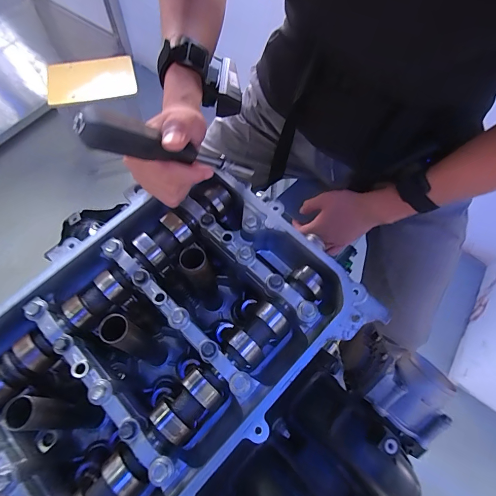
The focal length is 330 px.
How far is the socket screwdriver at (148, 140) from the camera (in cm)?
28.2
